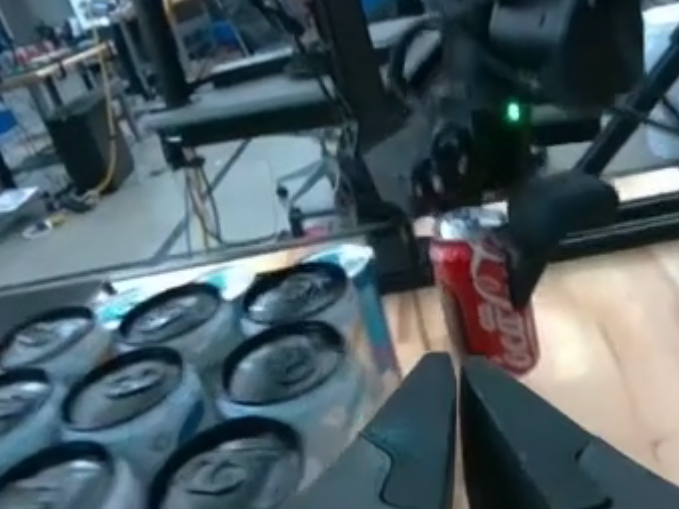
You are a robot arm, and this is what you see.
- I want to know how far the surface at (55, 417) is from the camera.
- 27.7 cm
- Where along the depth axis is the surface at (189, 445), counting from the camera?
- 22.9 cm
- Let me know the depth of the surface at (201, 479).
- 21.5 cm
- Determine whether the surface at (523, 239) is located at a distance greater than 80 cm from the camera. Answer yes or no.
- No
